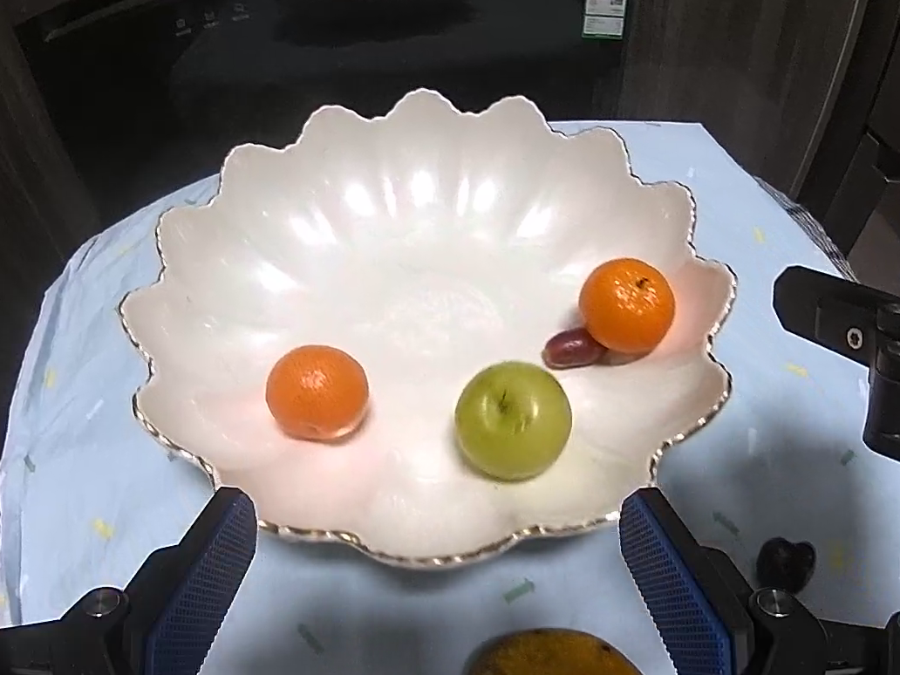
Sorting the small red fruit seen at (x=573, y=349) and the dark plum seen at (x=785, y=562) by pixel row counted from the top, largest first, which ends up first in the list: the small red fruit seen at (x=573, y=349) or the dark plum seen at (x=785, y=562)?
the dark plum
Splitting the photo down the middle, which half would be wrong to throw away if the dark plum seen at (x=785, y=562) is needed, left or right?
right
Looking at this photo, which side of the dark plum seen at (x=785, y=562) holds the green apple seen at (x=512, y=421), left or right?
left
